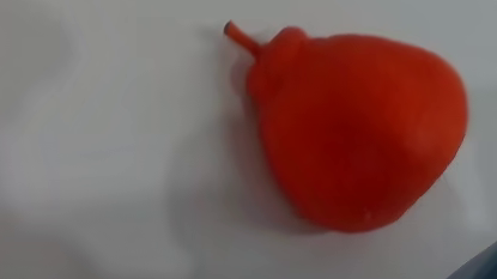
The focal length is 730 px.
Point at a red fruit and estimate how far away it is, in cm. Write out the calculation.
Pixel: (363, 114)
Edge pixels: (259, 123), (460, 144)
Apparent size = √((460 - 259)² + (144 - 123)²) = 202 px
Real size ≈ 7.7 cm
Depth = focal length · real size / apparent size = 730 · 7.7 / 202 = 27.8 cm
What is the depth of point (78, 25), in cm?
29.3
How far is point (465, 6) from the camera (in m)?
0.384
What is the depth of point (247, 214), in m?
0.296
